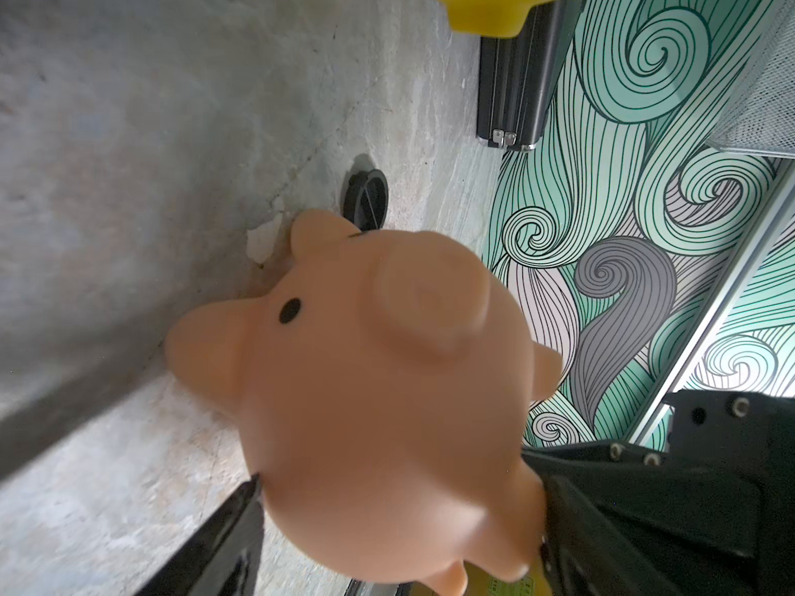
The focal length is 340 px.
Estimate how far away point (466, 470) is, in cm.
8.1
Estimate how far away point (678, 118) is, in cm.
52.7
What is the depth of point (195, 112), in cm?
9.1
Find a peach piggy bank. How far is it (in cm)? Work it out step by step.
Position in the image: (376, 375)
Edges: (281, 281), (529, 564)
Apparent size = sqrt((529 - 281)^2 + (564 - 281)^2) = 376 px
Actual size: about 9.7 cm
Distance from the camera = focal length * actual size / apparent size = 340 * 9.7 / 376 = 8.8 cm
